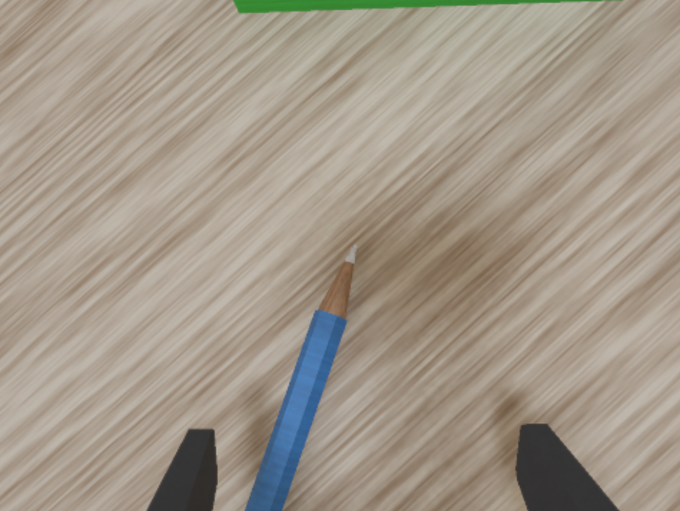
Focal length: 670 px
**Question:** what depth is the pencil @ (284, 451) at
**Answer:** 18.7 centimetres

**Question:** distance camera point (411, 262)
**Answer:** 20.5 centimetres

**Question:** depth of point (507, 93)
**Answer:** 21.4 centimetres

